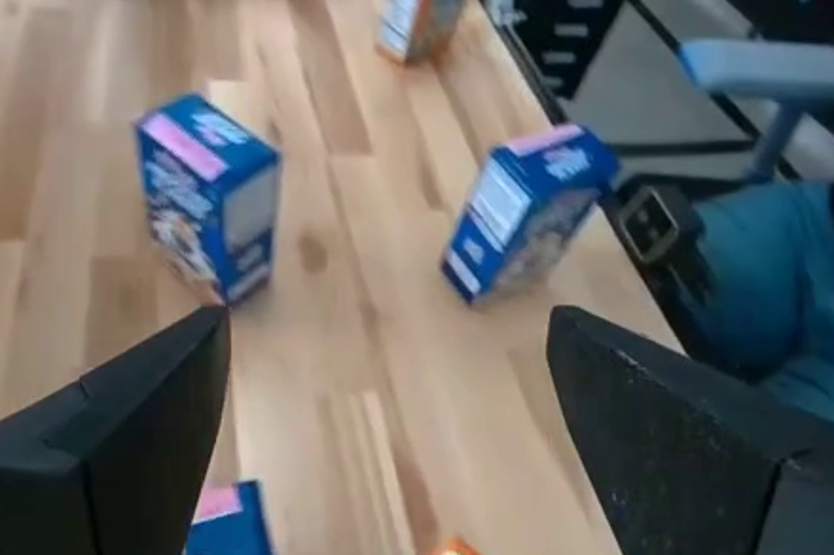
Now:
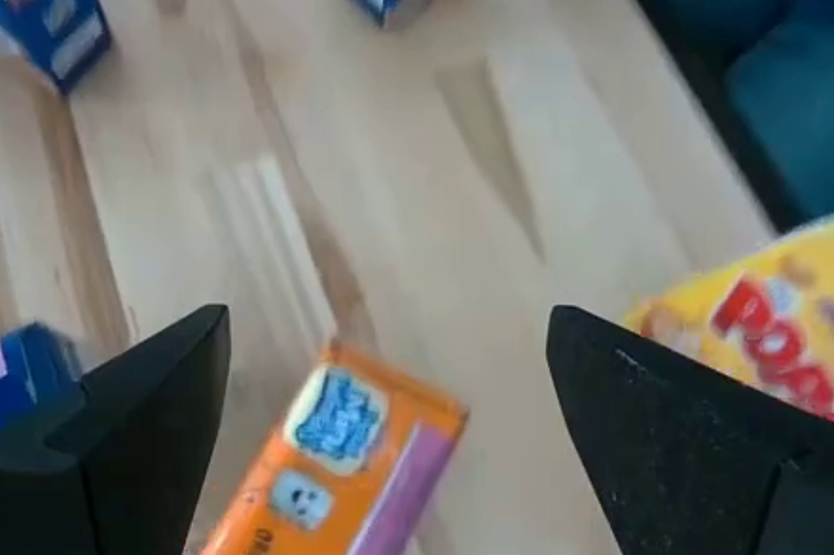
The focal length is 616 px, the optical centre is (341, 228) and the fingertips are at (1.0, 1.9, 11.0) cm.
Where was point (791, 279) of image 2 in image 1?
out of view
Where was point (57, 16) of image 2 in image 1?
[248, 260]
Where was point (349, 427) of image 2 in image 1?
out of view
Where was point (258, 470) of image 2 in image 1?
out of view
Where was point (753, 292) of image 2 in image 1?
out of view
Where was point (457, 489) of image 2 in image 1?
out of view
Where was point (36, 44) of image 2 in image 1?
[226, 276]
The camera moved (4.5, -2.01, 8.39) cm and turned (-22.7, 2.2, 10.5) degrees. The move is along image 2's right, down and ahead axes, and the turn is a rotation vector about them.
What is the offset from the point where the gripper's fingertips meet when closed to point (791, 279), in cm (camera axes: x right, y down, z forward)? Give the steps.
In image 1: out of view, so can't triangulate
Depth ≈ 20.1 cm
Right of the camera ≈ 14.9 cm
Down from the camera ≈ 1.7 cm
Offset = (right, down, depth) - fingertips = (14.9, 1.7, 20.1) - (1.0, 1.9, 11.0) = (13.9, -0.2, 9.1) cm
Is that point where the fingertips would close? no
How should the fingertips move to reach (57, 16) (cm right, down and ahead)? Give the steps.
In image 1: (248, 260)
Lens distortion: small
With the camera's turn undone = (248, 260) rotated by (22.7, -2.2, -10.5) degrees = (202, 28)
Disparity in x = 202 - 57 = 145 px
Pixels from centre = 202 - 341 = -139 px
Depth = (focal length × move right - pixels from centre × move ahead) / disparity = (616 × 4.5 - (-139) × 8.39) / 145 = (2772 - (-1166.21)) / 145 = 3938.21 / 145 = 27.2 cm
Right of the camera ≈ -12.7 cm
Down from the camera ≈ -9.5 cm
Offset = (right, down, depth) - fingertips = (-12.7, -9.5, 27.2) - (1.0, 1.9, 11.0) = (-13.7, -11.4, 16.2) cm
Is that point where the fingertips would close? no
